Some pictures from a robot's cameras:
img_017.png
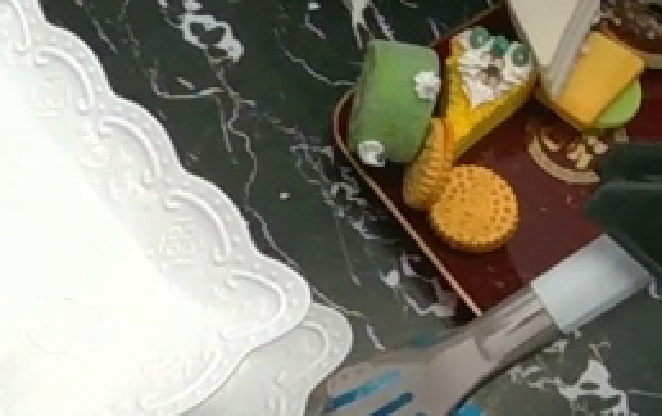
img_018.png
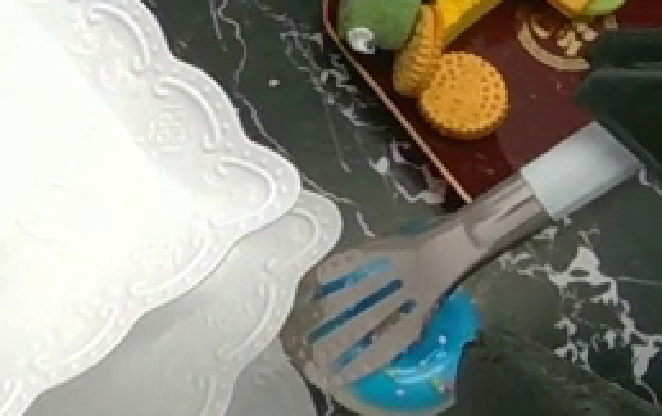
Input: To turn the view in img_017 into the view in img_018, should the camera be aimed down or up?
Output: Down.
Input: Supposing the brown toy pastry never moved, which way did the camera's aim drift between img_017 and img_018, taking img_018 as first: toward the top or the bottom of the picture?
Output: The top.
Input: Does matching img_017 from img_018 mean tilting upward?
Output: Yes.
